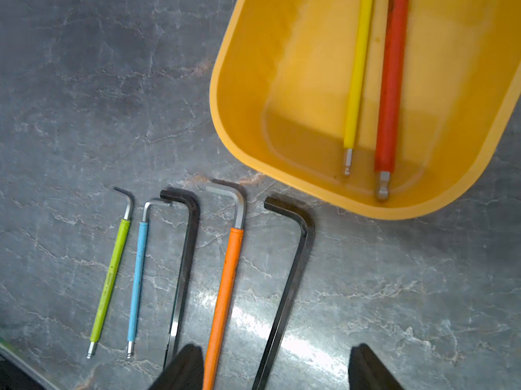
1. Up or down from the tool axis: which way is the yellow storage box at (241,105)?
up
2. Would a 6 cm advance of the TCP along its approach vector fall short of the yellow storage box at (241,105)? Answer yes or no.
yes
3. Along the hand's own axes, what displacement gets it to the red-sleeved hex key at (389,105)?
right 8.4 cm; up 6.8 cm; forward 14.1 cm
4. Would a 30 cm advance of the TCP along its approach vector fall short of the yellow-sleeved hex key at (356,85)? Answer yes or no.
no
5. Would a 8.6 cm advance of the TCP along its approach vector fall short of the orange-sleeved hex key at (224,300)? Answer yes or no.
yes
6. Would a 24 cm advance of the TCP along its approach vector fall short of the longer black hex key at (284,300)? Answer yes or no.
no
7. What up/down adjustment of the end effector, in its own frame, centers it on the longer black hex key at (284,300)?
down 6.7 cm
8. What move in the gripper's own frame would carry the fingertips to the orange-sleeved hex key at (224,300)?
left 4.1 cm; down 7.5 cm; forward 10.8 cm
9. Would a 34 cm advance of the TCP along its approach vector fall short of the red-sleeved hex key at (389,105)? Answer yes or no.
no
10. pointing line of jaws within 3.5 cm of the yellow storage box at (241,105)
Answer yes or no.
no
